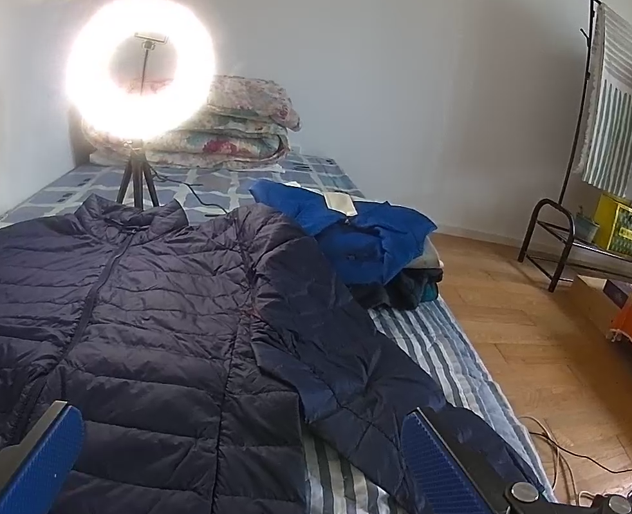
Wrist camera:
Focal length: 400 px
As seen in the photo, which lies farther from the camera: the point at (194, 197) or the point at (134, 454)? The point at (194, 197)
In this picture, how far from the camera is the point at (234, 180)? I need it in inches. 49.1 inches
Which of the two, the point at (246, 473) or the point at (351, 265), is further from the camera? The point at (351, 265)
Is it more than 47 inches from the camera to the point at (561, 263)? Yes
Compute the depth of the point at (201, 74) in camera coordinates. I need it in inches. 29.4 inches
